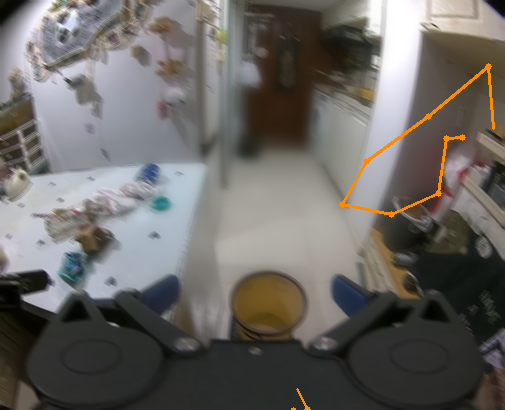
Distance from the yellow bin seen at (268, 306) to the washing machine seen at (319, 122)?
~2.21 m
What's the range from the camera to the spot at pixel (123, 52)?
~0.79 m
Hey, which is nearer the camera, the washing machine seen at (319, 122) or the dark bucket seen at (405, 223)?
The dark bucket
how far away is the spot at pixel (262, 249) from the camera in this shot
~1.60 m
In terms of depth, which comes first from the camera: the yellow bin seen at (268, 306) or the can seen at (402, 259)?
The yellow bin
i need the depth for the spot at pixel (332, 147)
~2.24 m
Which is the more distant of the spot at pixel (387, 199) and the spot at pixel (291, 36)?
The spot at pixel (291, 36)
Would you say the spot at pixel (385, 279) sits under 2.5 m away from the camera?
Yes
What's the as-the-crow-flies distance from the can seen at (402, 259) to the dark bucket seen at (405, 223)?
~0.20 m
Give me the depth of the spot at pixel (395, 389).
~0.03 m
